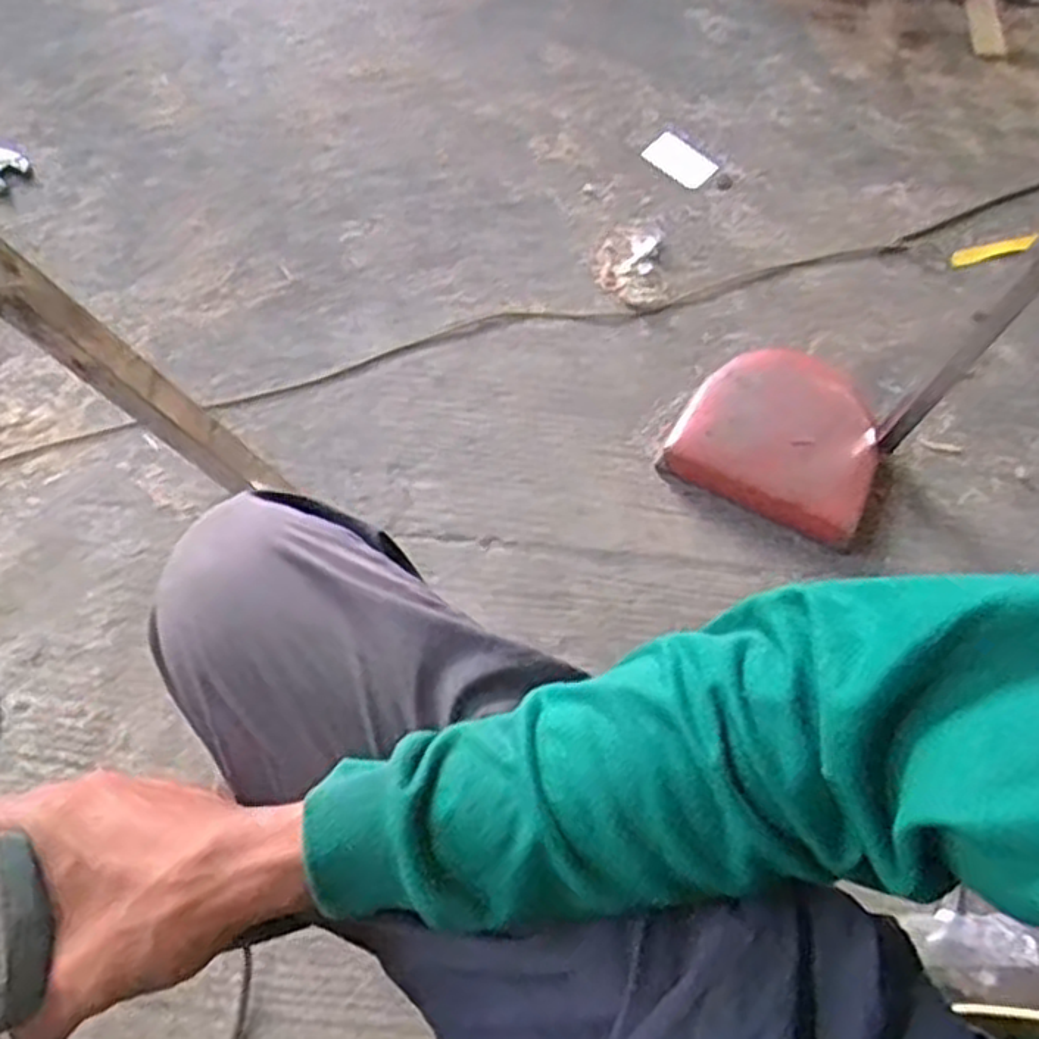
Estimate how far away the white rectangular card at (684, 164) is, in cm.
141.7
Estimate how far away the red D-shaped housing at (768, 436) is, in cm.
117.1
